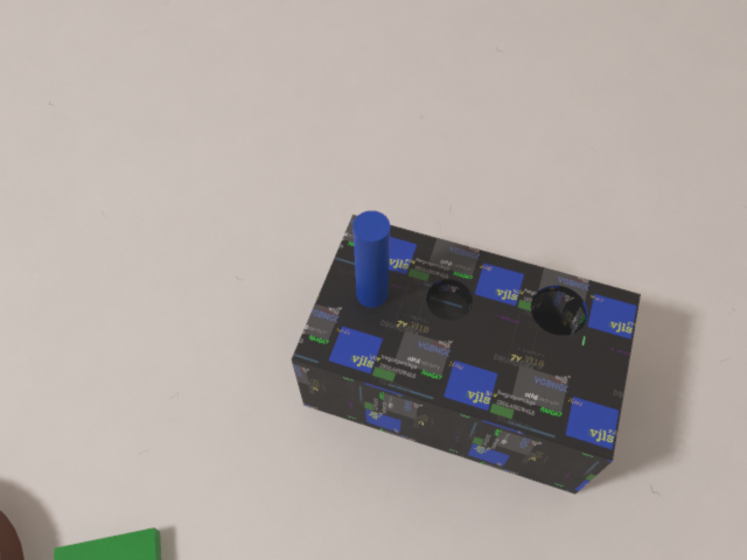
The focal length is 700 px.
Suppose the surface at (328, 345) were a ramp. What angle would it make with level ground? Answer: 0°.
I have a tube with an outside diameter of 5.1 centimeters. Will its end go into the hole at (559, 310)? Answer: No.
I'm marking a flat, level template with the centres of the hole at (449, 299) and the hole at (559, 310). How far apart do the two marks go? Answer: 5.0 centimeters.
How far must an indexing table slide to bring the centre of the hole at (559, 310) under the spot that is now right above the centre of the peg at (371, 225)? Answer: 8.6 centimeters.
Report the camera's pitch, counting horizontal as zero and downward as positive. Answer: 61°.
